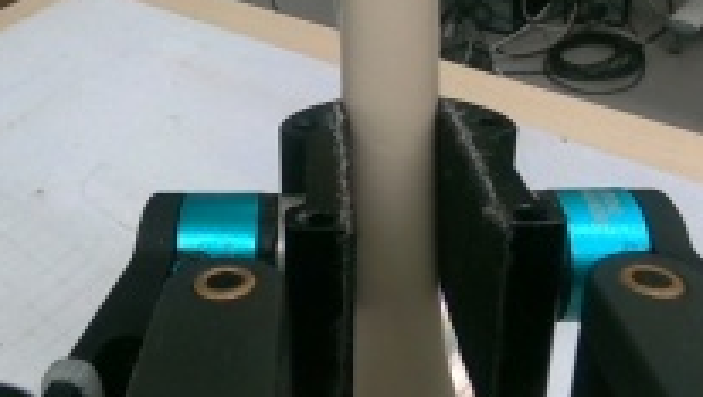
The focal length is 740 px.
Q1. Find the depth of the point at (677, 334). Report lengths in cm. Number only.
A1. 6.3

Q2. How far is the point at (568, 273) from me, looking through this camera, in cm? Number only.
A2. 8.1

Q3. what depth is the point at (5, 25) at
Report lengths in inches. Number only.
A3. 31.4

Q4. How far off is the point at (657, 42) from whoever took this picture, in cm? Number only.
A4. 175.9

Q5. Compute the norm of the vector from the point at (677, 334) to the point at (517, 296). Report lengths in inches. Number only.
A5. 0.7

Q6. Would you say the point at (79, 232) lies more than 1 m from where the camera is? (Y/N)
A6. N

